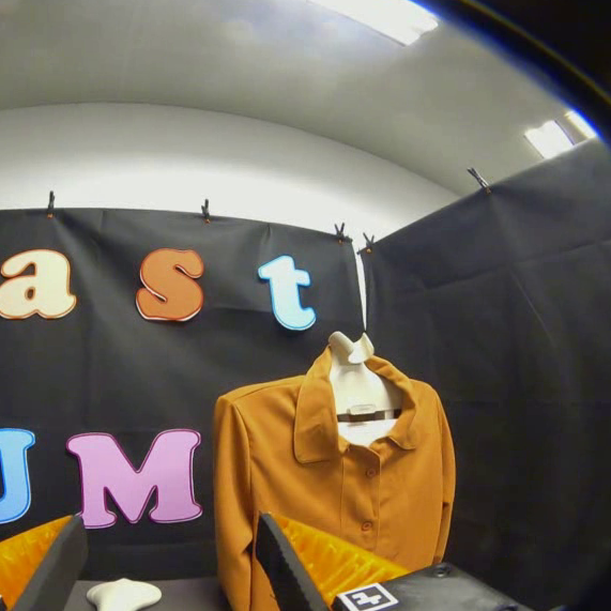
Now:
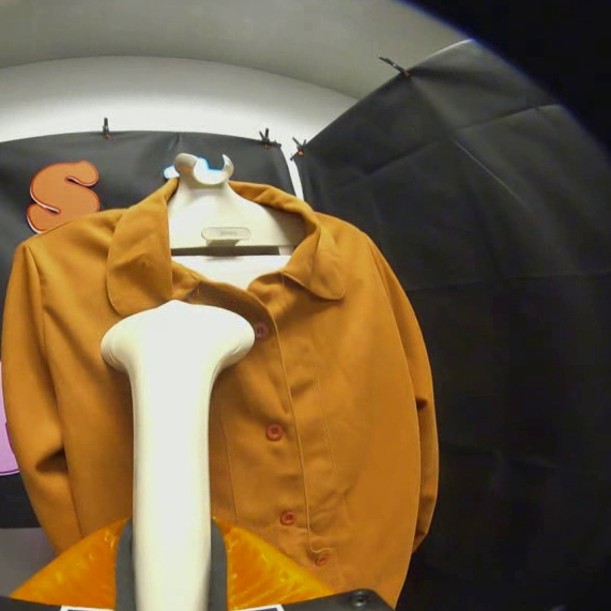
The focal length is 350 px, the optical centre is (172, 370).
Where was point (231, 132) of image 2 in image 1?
[313, 225]
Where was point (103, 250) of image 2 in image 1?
[290, 418]
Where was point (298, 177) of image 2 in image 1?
[363, 273]
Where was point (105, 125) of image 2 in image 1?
[205, 207]
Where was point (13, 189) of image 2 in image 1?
[121, 265]
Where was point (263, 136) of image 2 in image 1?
[339, 231]
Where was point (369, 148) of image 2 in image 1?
[434, 263]
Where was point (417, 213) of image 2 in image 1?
[465, 335]
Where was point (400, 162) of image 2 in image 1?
[459, 284]
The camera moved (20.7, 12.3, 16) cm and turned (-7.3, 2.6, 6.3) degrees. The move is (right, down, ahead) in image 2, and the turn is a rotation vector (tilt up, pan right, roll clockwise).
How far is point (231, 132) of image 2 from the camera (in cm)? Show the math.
Same point in image 1: (313, 225)
Lens distortion: too large to triangulate
Depth: about 99.5 cm
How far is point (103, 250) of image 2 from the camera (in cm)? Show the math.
Same point in image 1: (290, 418)
Lens distortion: too large to triangulate
Depth: about 30.8 cm
